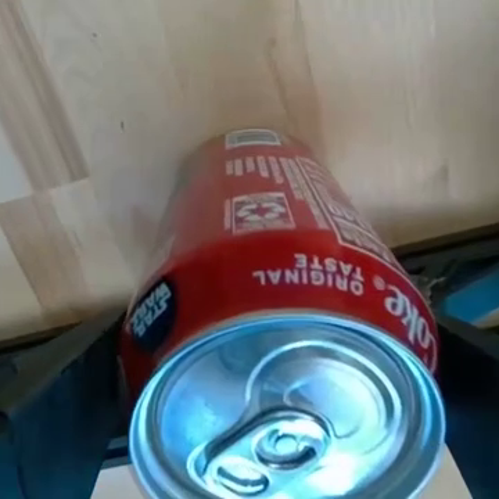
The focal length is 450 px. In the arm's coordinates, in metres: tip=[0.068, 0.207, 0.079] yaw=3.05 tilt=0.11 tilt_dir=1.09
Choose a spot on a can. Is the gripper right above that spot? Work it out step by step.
Can: pixel (280, 340)
Where the gripper would land: (280, 325)
Gap right in the picture ≈ -0.002 m
Gap up in the picture ≈ 0.019 m, ignoring height (the point only appears below the landing spot because of the viewpoint)
Picture right, in the arm's axes = (cos(yaw), sin(yaw)) = (cos(3.05), sin(3.05)) = (-0.996, 0.091)
Picture up, in the arm's axes = (-sin(yaw), cos(yaw)) = (-0.091, -0.996)
Move = gap right · picture right + gap up · picture up = -0.002 · (-0.996, 0.091) + 0.019 · (-0.091, -0.996) = (0.000, -0.019) m
Target = tip + move = (0.068, 0.207) + (0.000, -0.019) = (0.068, 0.188) m
Distance to move = √(0.000² + (-0.019)²) = 0.019 m
Lined up (within 0.02 m)? 0.019 < 0.02, so yes
